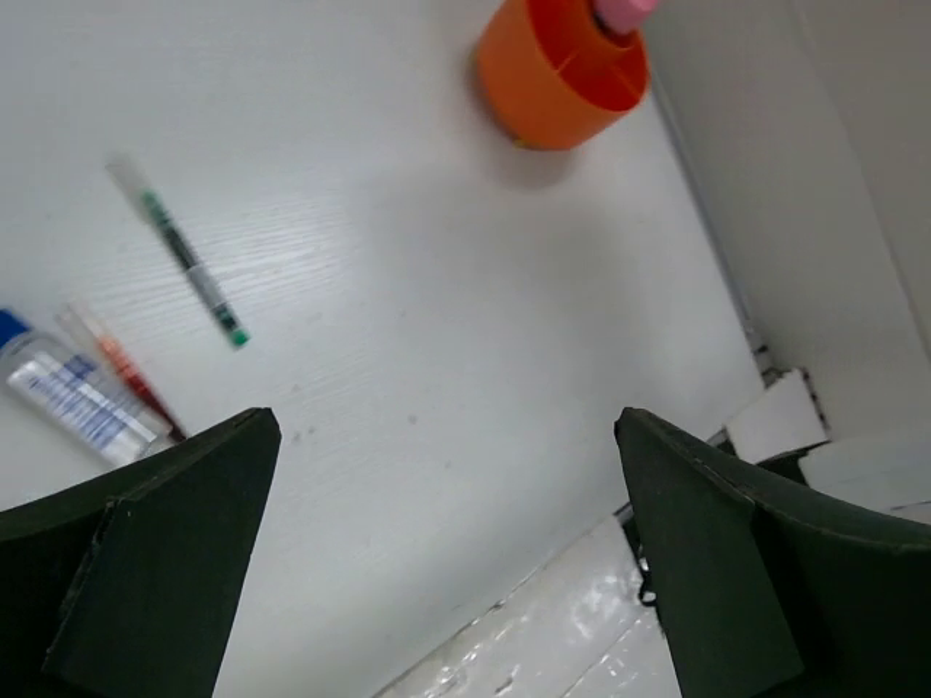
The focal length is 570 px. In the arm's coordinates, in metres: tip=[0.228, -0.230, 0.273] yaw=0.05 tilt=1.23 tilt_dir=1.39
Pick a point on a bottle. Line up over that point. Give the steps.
Bottle: pixel (60, 381)
Going straight down, the gripper lands at: (246, 477)
Error right in the picture ≈ -0.106 m
Error up in the picture ≈ 0.046 m
Picture right, in the arm's axes = (cos(yaw), sin(yaw)) = (cos(0.05), sin(0.05)) = (0.999, 0.050)
Picture up, in the arm's axes = (-sin(yaw), cos(yaw)) = (-0.050, 0.999)
Move = error right * picture right + error up * picture up = -0.106 * (0.999, 0.050) + 0.046 * (-0.050, 0.999) = (-0.108, 0.041) m
New position = tip + move = (0.228, -0.230) + (-0.108, 0.041) = (0.120, -0.189) m
Distance to move = sqrt((-0.108)^2 + 0.041^2) = 0.116 m
Lined up already (within 0.02 m)? 0.116 >= 0.02, so no
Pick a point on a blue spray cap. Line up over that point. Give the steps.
Blue spray cap: pixel (10, 326)
Going straight down, the gripper lands at: (246, 477)
Error right in the picture ≈ -0.131 m
Error up in the picture ≈ 0.073 m
Picture right, in the arm's axes = (cos(yaw), sin(yaw)) = (cos(0.05), sin(0.05)) = (0.999, 0.050)
Picture up, in the arm's axes = (-sin(yaw), cos(yaw)) = (-0.050, 0.999)
Move = error right * picture right + error up * picture up = -0.131 * (0.999, 0.050) + 0.073 * (-0.050, 0.999) = (-0.135, 0.066) m
New position = tip + move = (0.228, -0.230) + (-0.135, 0.066) = (0.093, -0.164) m
Distance to move = sqrt((-0.135)^2 + 0.066^2) = 0.150 m
Lined up already (within 0.02 m)? 0.150 >= 0.02, so no
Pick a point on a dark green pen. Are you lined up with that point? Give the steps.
Dark green pen: pixel (134, 185)
Going straight down, the gripper lands at: (246, 477)
Error right in the picture ≈ -0.087 m
Error up in the picture ≈ 0.181 m
Picture right, in the arm's axes = (cos(yaw), sin(yaw)) = (cos(0.05), sin(0.05)) = (0.999, 0.050)
Picture up, in the arm's axes = (-sin(yaw), cos(yaw)) = (-0.050, 0.999)
Move = error right * picture right + error up * picture up = -0.087 * (0.999, 0.050) + 0.181 * (-0.050, 0.999) = (-0.096, 0.176) m
New position = tip + move = (0.228, -0.230) + (-0.096, 0.176) = (0.132, -0.054) m
Distance to move = sqrt((-0.096)^2 + 0.176^2) = 0.200 m
Lined up (within 0.02 m)? 0.200 >= 0.02, so no
